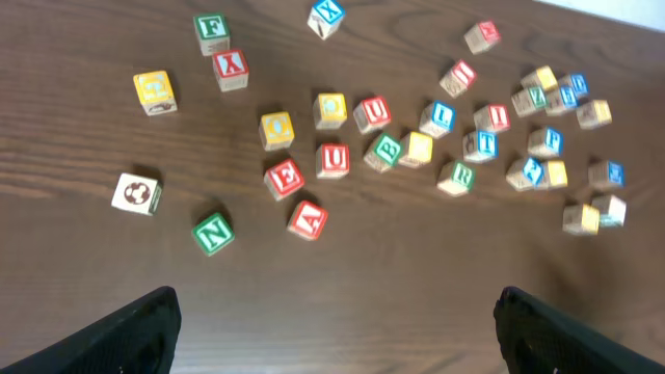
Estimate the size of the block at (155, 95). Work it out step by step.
Physical size ~ 4.0 cm
Edges: (149, 73), (161, 113)
Size in pixels = sqrt((161 - 149)**2 + (113 - 73)**2) = 42 px
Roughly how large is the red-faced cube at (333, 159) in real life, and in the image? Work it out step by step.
Physical size ~ 3.7 cm
Edges: (333, 143), (333, 178)
Size in pixels = 178 - 143 = 35 px
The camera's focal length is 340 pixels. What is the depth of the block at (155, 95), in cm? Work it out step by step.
Depth = focal length * physical size / size in pixels = 340 * 4.0 / 42 = 32.4 cm
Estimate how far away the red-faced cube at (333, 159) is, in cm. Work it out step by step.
Depth = focal length * physical size / size in pixels = 340 * 3.7 / 35 = 35.9 cm
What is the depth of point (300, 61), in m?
0.412
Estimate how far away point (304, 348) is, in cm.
34.7
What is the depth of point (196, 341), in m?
0.319
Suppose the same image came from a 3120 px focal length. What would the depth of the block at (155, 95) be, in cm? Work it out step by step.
Depth = focal length * physical size / size in pixels = 3120 * 4.0 / 42 = 297.1 cm
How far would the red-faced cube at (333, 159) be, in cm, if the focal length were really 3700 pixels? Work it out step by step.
Depth = focal length * physical size / size in pixels = 3700 * 3.7 / 35 = 391.1 cm
